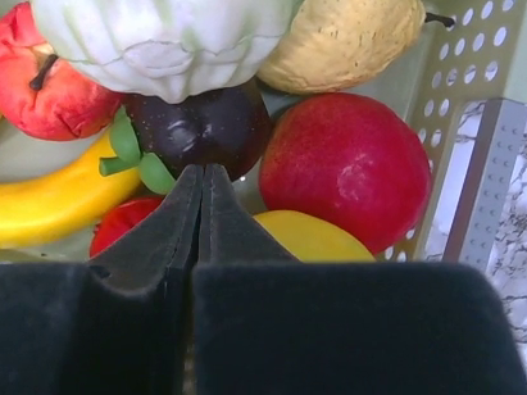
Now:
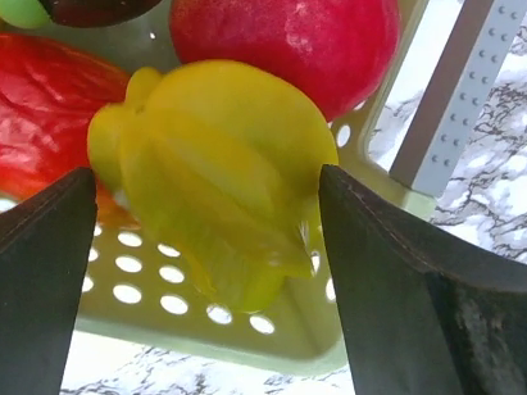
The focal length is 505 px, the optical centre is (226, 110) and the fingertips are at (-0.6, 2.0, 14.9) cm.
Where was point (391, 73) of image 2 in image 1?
[431, 205]
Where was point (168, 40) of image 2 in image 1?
[258, 195]
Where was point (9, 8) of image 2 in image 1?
[153, 181]
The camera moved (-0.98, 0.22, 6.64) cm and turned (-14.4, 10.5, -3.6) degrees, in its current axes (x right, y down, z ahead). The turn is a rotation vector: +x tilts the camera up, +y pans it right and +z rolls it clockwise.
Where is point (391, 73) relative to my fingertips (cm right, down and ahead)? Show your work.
In image 1: (431, 205)
Lens distortion: small
Without the rotation = (431, 205) rotated by (14.4, -10.5, 3.6) degrees = (325, 84)
Disparity in x = 325 - 391 = -66 px
Pixels from centre = 325 - 226 = 99 px
Depth = (focal length × move right - pixels from centre × move ahead) / disparity = (505 × (-0.98) - 99 × 6.64) / (-66) = (-494.9 - 657.36) / (-66) = -1152.26 / (-66) = 17.5 cm
Right of the camera = (x - centre x) × depth / focal length = (391 - 226) × 17.5 / 505 = 5.7 cm
Down from the camera = (y - centre y) × depth / focal length = (73 - 110) × 17.5 / 505 = -1.3 cm
From the fingertips = (right, down, depth) - fingertips = (5.7, -1.3, 17.5) - (-0.6, 2.0, 14.9) = (6.3, -3.3, 2.6) cm
Would closing now pinch that exact spot? no
